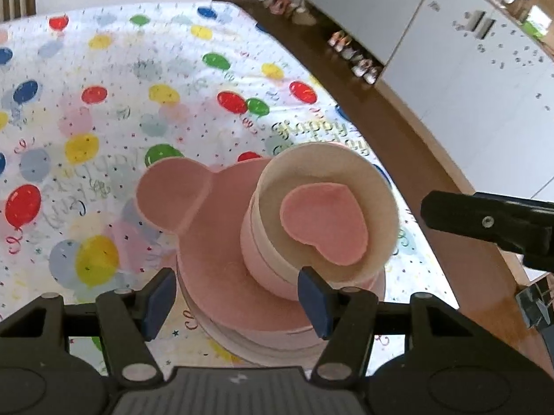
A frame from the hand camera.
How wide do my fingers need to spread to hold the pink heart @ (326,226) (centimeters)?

7.7 centimeters

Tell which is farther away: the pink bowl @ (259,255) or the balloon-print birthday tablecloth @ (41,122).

The balloon-print birthday tablecloth

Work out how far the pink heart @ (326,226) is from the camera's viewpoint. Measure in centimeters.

26.3 centimeters

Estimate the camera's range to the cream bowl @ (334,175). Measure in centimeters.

27.0 centimeters

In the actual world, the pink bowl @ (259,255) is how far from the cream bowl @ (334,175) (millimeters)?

93 millimeters

